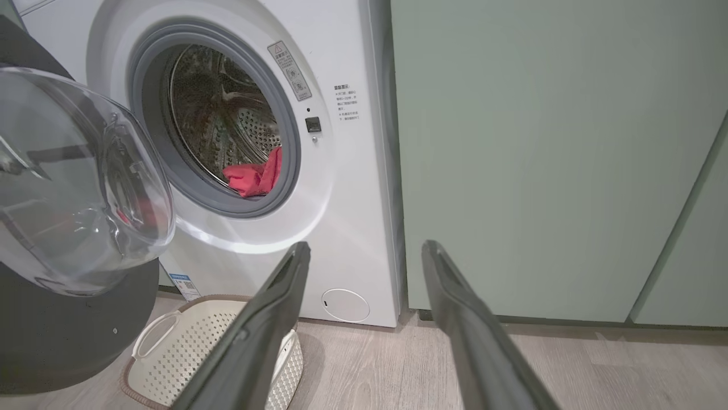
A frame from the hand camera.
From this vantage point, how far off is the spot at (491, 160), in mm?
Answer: Approximately 425 mm.
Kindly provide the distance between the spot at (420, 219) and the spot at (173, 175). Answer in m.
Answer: That's roughly 0.526 m.
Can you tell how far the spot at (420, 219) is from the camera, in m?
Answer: 0.505 m, roughly.
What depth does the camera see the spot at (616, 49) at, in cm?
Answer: That's 32.3 cm.
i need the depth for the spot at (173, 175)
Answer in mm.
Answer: It's about 587 mm away.
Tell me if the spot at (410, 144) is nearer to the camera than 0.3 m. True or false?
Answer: false
